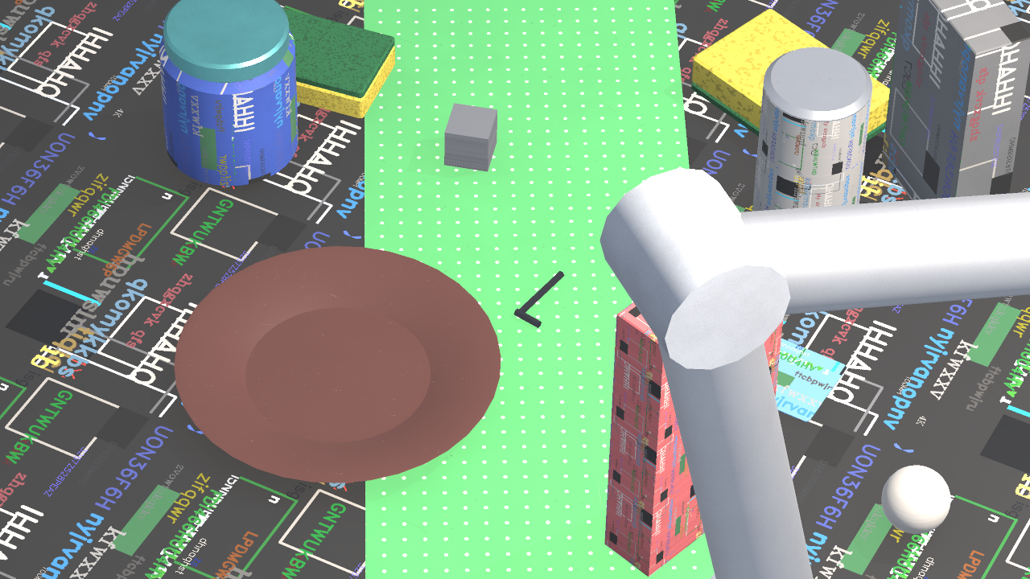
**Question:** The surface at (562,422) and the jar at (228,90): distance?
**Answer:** 0.30 meters

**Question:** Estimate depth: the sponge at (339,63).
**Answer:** 2.40 meters

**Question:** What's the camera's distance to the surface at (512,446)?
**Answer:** 2.20 meters

